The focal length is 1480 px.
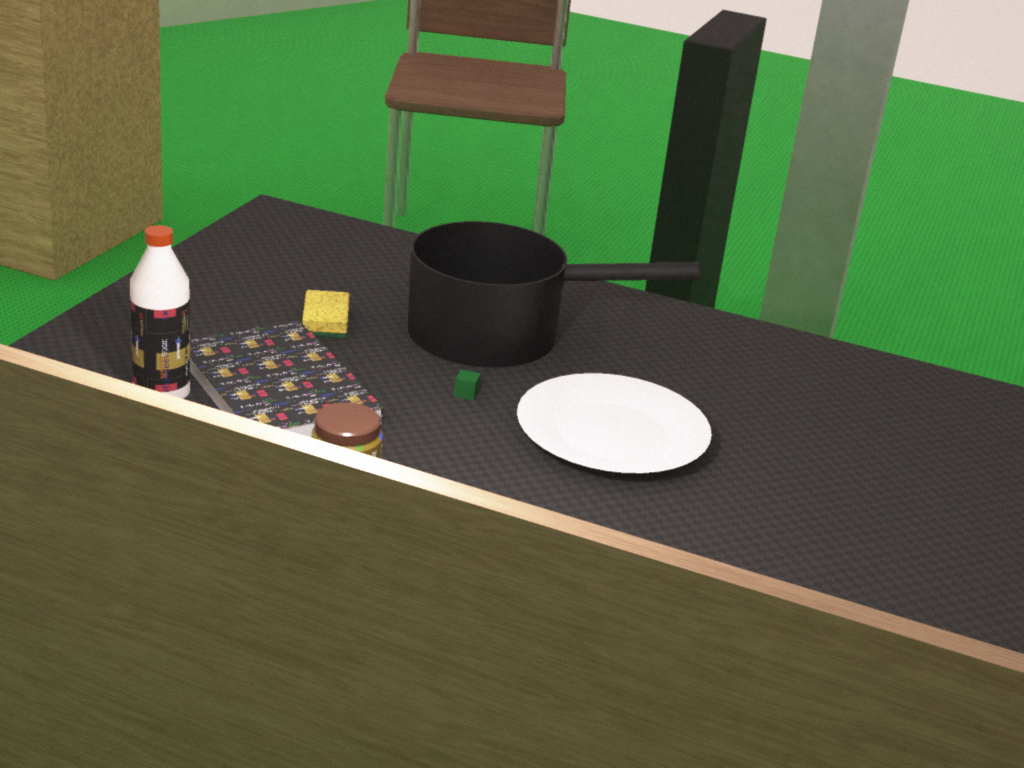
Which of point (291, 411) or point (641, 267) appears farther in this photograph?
point (641, 267)

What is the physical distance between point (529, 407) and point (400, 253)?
48.2 centimetres

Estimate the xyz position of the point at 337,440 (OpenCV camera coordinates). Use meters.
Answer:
(-0.177, 0.057, 1.497)

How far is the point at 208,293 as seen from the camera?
6.414 ft

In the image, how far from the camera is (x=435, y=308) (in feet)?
6.01

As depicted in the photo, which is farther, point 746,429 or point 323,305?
point 323,305

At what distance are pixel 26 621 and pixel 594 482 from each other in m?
0.63

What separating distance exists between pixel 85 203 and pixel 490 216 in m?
1.14

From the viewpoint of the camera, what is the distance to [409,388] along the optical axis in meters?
1.78

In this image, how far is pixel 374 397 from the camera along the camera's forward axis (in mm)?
1755

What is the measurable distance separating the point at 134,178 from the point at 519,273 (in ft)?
6.69

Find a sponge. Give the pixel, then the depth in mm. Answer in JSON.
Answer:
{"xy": [326, 313], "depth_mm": 1882}

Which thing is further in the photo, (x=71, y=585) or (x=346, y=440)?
(x=346, y=440)

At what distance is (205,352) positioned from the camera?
1.76m

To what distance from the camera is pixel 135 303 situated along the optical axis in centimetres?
164.2

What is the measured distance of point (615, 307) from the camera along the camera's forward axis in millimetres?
2041

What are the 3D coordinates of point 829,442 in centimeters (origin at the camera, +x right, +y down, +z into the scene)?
(38.0, 7.0, 176.8)

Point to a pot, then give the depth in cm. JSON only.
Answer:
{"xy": [496, 310], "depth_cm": 181.0}

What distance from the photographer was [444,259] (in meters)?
1.97
